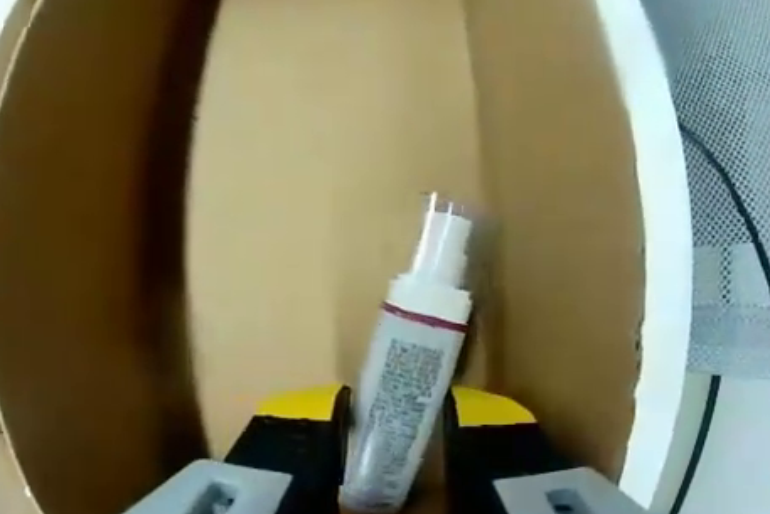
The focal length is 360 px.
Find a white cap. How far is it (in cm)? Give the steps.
Position in the image: (438, 263)
Opposite edges: (422, 234), (466, 245)
Size in the image = √((466 - 422)² + (245 - 234)²) = 45 px
Actual size ≈ 1.4 cm
Distance from the camera = focal length × actual size / size in the image = 360 × 1.4 / 45 = 11.2 cm
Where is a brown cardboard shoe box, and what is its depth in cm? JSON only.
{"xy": [273, 36], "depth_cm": 14.1}
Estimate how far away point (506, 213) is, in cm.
11.8
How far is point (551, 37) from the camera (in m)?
0.075
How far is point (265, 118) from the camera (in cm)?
13.7
